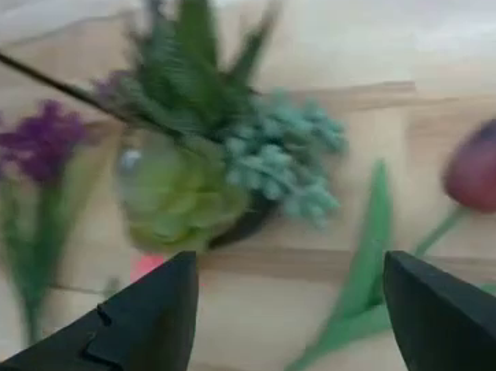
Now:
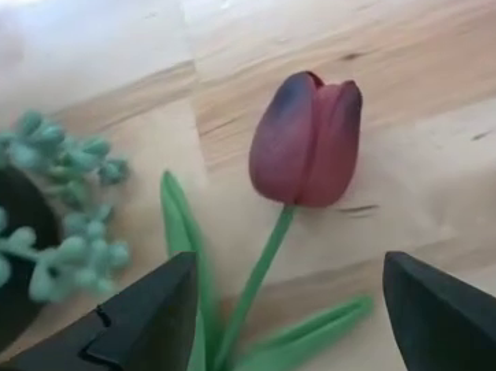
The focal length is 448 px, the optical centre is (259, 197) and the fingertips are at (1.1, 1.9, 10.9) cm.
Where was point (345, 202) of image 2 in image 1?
out of view
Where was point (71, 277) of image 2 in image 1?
[309, 209]
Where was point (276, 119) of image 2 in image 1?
[476, 146]
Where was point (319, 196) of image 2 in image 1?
[485, 206]
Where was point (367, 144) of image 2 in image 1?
out of view
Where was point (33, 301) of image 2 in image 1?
[282, 215]
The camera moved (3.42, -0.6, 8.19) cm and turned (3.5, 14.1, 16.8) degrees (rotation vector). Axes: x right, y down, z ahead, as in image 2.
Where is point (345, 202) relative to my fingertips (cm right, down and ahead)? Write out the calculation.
Same point in image 1: out of view, so can't triangulate
Estimated depth ~ 17.0 cm
Right of the camera = (x - centre x) * depth / focal length = (345 - 259) * 17.0 / 448 = 3.3 cm
Down from the camera = (y - centre y) * depth / focal length = (202 - 197) * 17.0 / 448 = 0.2 cm
Offset = (right, down, depth) - fingertips = (3.3, 0.2, 17.0) - (1.1, 1.9, 10.9) = (2.2, -1.7, 6.1) cm
Would closing now pinch that exact spot? no
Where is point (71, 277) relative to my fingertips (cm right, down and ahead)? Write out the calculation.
Same point in image 1: (309, 209)
Lens distortion: small
Corrected for the turn = (309, 209) rotated by (-3.5, -14.1, -16.8) degrees = (205, 237)
Shift in x = 205 - 71 = 134 px
Pixels from centre = 205 - 259 = -54 px
Depth = (focal length * move right - pixels from centre * move ahead) / shift = (448 * 3.42 - (-54) * 8.19) / 134 = (1532.16 - (-442.26)) / 134 = 1974.42 / 134 = 14.7 cm
Right of the camera = (x - centre x) * depth / focal length = (71 - 259) * 14.7 / 448 = -6.2 cm
Down from the camera = (y - centre y) * depth / focal length = (277 - 197) * 14.7 / 448 = 2.6 cm
Offset = (right, down, depth) - fingertips = (-6.2, 2.6, 14.7) - (1.1, 1.9, 10.9) = (-7.3, 0.7, 3.8) cm
Would closing now pinch that exact spot? no
